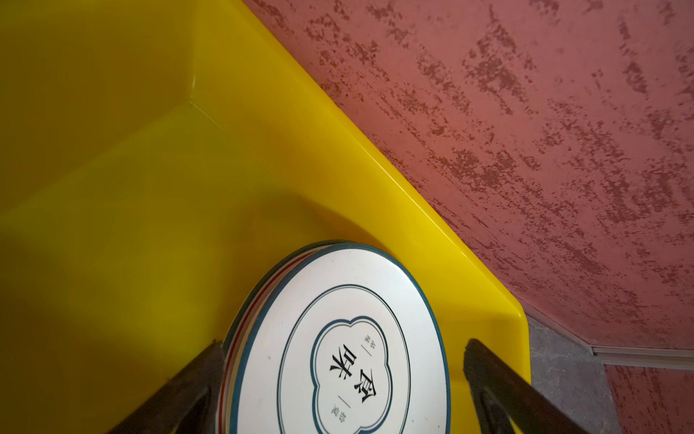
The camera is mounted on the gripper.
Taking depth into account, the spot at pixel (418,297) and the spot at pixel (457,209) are 5.3 inches apart.
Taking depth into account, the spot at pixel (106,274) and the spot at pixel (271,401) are 4.8 inches apart.
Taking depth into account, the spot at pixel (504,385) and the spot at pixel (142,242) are 8.0 inches apart.
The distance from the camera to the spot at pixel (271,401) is 5.5 inches.
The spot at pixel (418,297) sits 9.0 inches from the camera.
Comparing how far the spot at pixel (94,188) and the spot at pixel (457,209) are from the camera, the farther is the spot at pixel (457,209).
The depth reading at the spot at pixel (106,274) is 5.7 inches.
